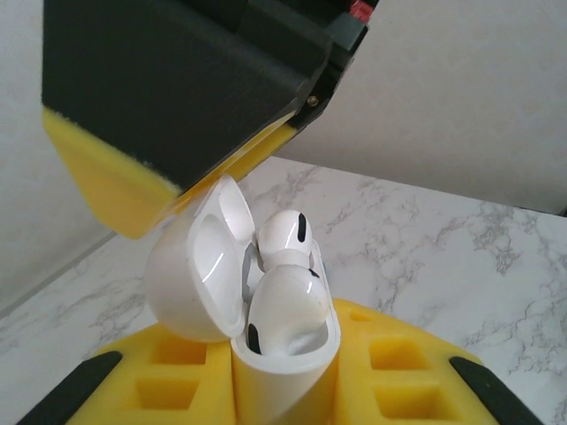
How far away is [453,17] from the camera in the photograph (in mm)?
560

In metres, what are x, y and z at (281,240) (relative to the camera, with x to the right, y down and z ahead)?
(0.000, 0.007, 0.088)

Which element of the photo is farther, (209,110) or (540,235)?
(540,235)

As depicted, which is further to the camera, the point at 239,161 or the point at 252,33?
the point at 239,161

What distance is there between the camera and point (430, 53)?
0.606 meters

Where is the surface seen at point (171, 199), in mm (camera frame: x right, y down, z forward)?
(-25, -3, 79)

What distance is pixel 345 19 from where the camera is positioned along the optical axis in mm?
90

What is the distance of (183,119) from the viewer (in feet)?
0.242

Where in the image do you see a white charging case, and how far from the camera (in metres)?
(277, 390), 0.060 metres

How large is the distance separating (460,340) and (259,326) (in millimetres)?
430

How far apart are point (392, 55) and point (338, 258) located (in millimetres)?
392

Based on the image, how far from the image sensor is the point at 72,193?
575 mm

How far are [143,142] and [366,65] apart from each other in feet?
2.238

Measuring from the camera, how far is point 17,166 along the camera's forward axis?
0.490 meters

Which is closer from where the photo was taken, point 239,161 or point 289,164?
point 239,161

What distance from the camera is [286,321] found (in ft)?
0.215

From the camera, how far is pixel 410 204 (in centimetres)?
63.6

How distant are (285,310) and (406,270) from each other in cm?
48.4
